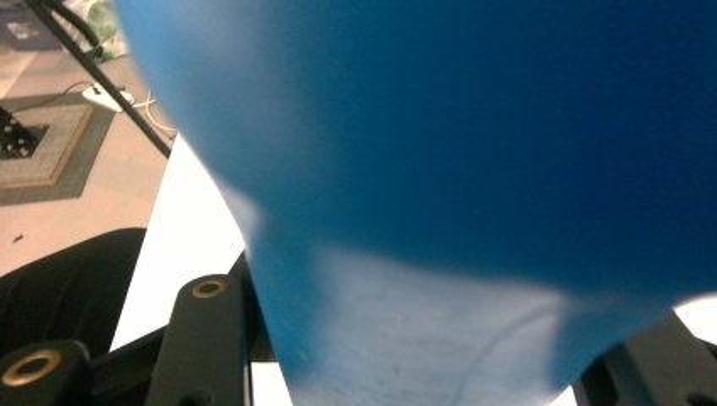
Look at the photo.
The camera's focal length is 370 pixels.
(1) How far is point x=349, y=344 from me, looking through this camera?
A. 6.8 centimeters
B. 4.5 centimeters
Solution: A.
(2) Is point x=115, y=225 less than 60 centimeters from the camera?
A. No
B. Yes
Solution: A.
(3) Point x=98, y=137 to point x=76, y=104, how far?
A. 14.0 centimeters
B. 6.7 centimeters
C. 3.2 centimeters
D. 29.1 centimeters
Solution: D.
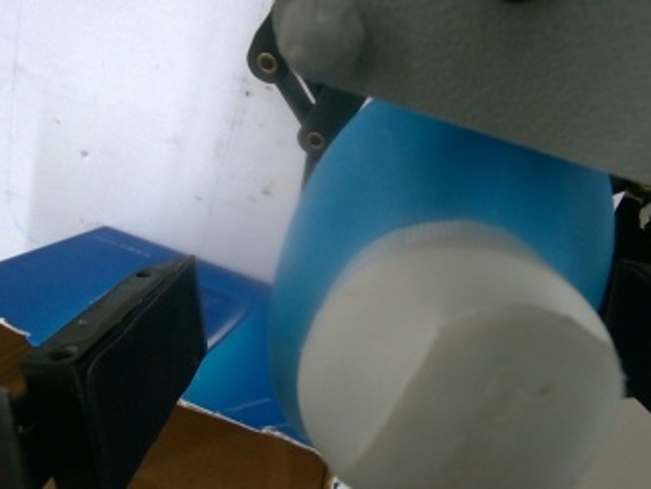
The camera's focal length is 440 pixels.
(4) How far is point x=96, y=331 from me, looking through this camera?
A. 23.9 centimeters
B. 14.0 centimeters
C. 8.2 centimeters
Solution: C.
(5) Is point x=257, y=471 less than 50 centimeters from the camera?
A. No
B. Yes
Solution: B.
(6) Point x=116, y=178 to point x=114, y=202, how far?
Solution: 2.2 centimeters
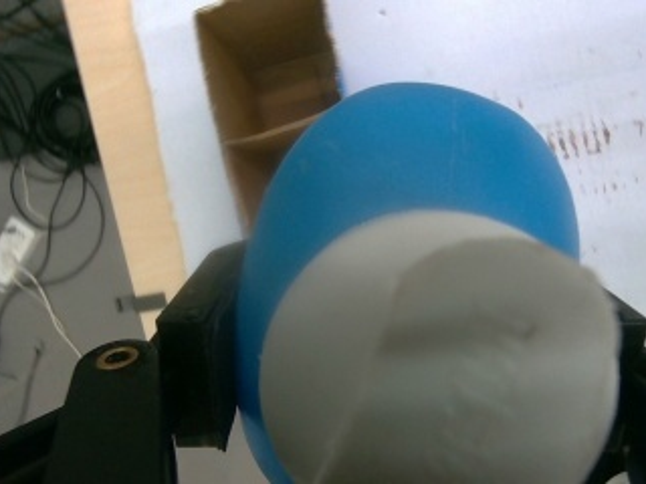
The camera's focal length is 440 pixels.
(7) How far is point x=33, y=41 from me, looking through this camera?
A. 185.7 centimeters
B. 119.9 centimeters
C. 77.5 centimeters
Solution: B.
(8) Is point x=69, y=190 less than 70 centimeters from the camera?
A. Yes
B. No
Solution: B.
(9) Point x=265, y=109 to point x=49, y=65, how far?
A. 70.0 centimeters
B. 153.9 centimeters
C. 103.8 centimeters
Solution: C.
